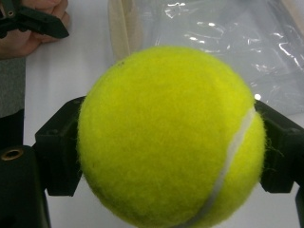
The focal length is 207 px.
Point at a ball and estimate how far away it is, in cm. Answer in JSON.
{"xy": [169, 138], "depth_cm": 6.4}
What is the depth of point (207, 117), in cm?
6.5
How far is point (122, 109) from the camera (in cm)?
6.7
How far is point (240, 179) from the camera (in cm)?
6.7
